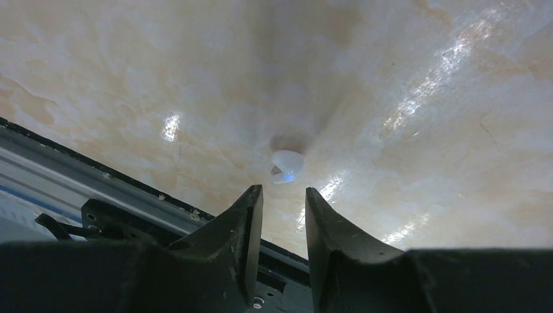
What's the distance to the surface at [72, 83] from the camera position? The depth is 16.9 cm.
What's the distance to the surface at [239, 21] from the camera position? The depth is 12.5 cm.
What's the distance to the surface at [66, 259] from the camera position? The depth is 3.3 cm.
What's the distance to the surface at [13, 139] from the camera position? The depth is 22.6 cm.
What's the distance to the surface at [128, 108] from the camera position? The depth is 17.2 cm.
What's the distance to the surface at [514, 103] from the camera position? The depth is 12.2 cm.
